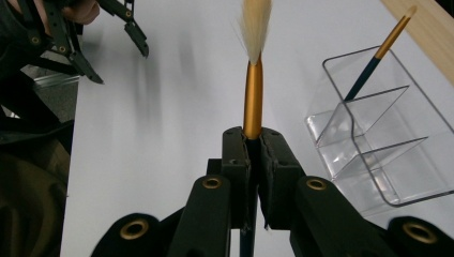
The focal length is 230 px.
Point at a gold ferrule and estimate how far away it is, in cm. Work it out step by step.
Location: (254, 78)
Opposite edges: (251, 138), (256, 64)
Size in the image = sqrt((256 - 251)^2 + (138 - 64)^2) = 74 px
True size: about 3.0 cm
Depth = focal length * true size / size in the image = 230 * 3.0 / 74 = 9.3 cm
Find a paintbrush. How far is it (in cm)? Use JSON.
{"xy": [384, 46], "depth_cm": 20.1}
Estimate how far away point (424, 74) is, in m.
0.31
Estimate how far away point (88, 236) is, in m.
0.27
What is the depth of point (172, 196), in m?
0.27
